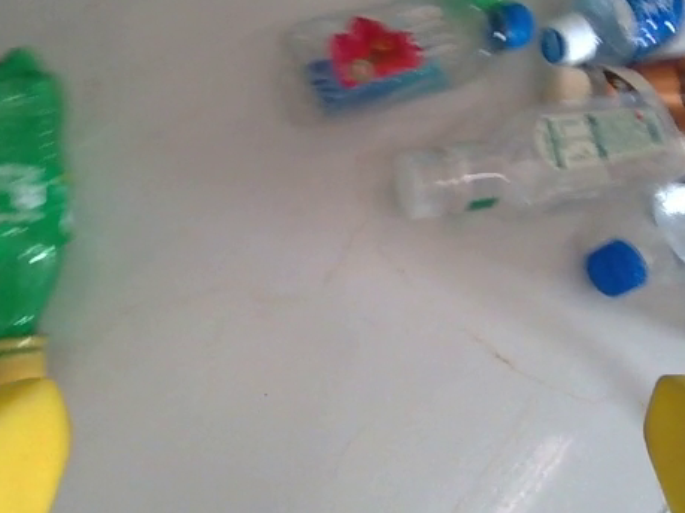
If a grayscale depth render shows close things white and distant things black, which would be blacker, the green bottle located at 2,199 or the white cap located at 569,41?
the white cap
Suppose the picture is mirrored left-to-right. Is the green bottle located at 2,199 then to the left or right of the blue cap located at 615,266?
right
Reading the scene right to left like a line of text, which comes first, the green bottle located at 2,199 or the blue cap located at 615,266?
the blue cap
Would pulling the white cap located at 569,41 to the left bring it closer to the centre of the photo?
yes
